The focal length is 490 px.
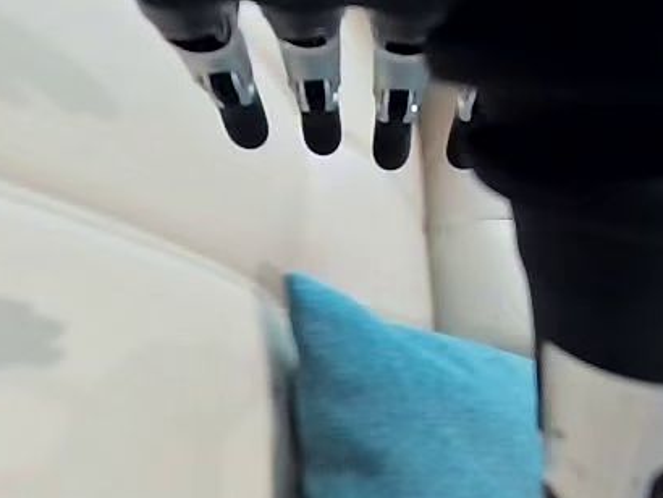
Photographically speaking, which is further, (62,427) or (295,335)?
(295,335)

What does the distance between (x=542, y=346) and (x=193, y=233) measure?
0.28m

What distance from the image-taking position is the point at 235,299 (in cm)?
33.9

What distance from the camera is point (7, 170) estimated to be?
25.1cm

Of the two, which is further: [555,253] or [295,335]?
[295,335]

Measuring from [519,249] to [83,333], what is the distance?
0.24 metres

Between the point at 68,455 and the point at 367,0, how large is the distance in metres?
0.25

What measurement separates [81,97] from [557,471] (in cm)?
29.9

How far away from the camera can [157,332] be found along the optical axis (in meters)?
0.29

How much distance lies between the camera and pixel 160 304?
0.30m

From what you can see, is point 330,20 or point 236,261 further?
point 236,261

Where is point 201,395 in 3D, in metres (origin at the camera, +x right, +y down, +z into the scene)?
(-0.077, 0.088, 0.301)

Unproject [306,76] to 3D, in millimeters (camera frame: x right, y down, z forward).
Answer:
(-9, -62, 177)

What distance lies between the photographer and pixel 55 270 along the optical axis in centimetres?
25.6

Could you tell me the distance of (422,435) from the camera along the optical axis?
0.31 meters

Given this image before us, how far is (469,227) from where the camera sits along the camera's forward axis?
652mm

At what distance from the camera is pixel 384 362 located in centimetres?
33.9

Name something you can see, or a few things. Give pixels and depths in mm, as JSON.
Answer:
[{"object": "blue cushion", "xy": [419, 472], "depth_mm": 300}]
